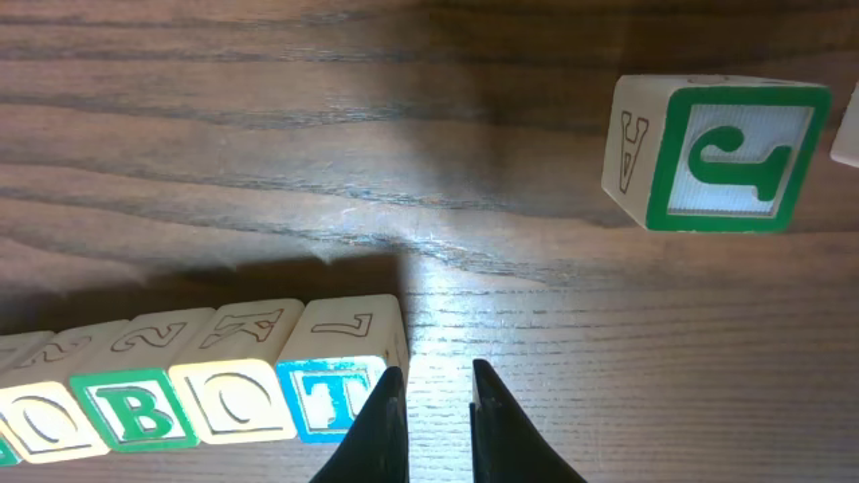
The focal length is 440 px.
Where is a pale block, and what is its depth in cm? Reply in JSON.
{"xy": [222, 370], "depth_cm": 11.7}
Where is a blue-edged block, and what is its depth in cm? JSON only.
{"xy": [326, 384], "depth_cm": 11.7}
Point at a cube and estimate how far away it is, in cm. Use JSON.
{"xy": [712, 142], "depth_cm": 8.6}
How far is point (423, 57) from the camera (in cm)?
11.1
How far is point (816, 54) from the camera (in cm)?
10.5
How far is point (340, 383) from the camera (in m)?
0.117
